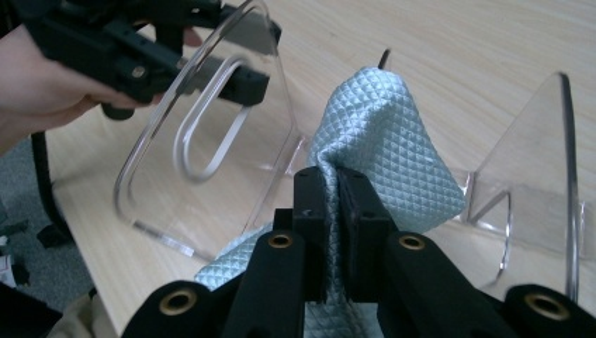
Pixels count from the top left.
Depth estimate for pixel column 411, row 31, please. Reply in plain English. Roughly 350 mm.
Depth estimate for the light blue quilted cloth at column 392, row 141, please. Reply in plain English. Roughly 112 mm.
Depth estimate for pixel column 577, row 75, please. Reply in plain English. Roughly 288 mm.
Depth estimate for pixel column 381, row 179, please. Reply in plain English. Roughly 118 mm.
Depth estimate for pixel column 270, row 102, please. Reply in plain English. Roughly 326 mm.
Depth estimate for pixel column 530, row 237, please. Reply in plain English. Roughly 222 mm.
